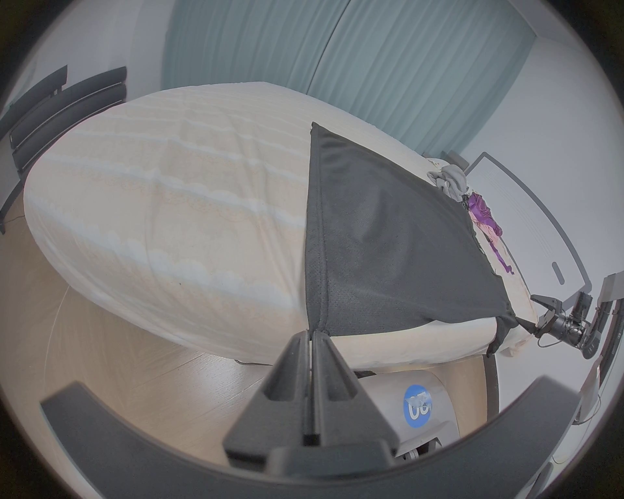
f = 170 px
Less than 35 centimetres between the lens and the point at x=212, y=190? Yes
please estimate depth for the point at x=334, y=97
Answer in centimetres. 116.6 centimetres
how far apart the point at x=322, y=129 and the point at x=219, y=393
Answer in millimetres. 736 millimetres
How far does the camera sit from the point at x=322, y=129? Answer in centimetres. 36.1 centimetres
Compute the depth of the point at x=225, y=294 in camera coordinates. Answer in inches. 4.4 inches
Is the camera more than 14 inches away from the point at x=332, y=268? No
